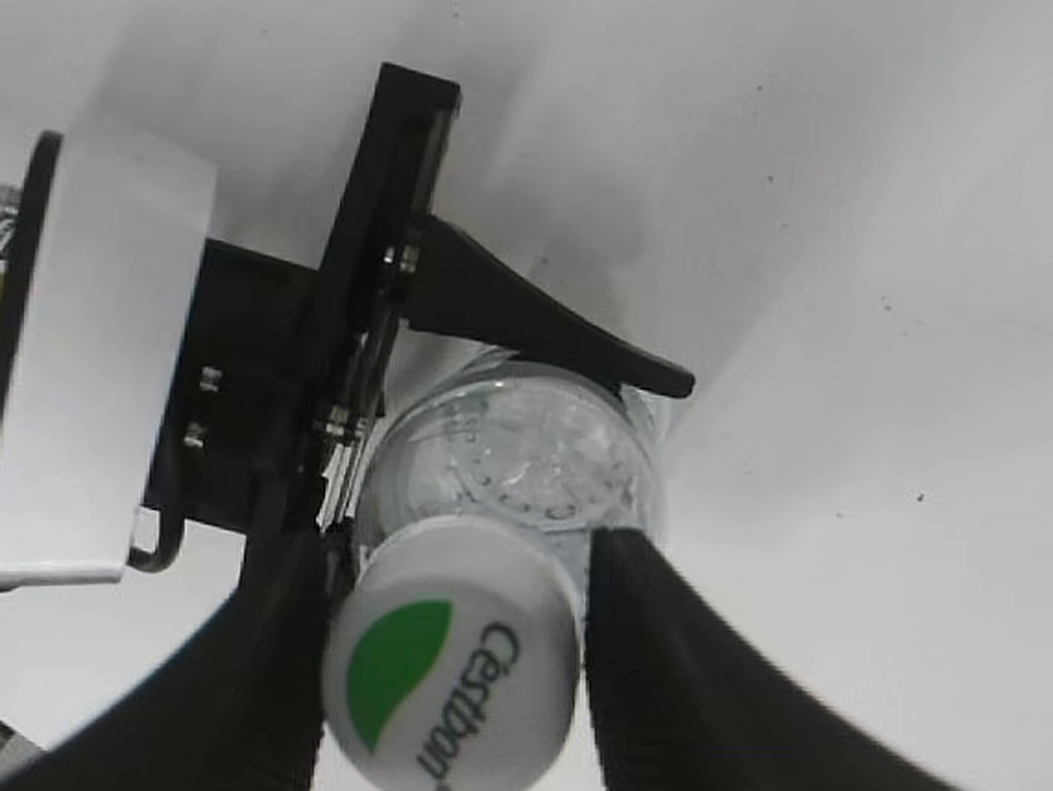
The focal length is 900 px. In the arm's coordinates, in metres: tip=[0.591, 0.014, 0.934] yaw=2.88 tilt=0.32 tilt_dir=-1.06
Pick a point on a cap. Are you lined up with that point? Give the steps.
Cap: pixel (451, 684)
Spot straight below the gripper: (461, 599)
Error right in the image ~ 0.001 m
Error up in the image ~ -0.007 m
Image right, in the arm's axes = (cos(yaw), sin(yaw)) = (cos(2.88), sin(2.88)) = (-0.966, 0.259)
Image up, in the arm's axes = (-sin(yaw), cos(yaw)) = (-0.259, -0.966)
Move = error right * image right + error up * image up = 0.001 * (-0.966, 0.259) + (-0.007) * (-0.259, -0.966) = (0.001, 0.007) m
Goal = tip + move = (0.591, 0.014) + (0.001, 0.007) = (0.592, 0.021) m
Length of the move = sqrt(0.001**2 + 0.007**2) = 0.007 m
Lined up (within 0.02 m)? 0.007 < 0.02, so yes
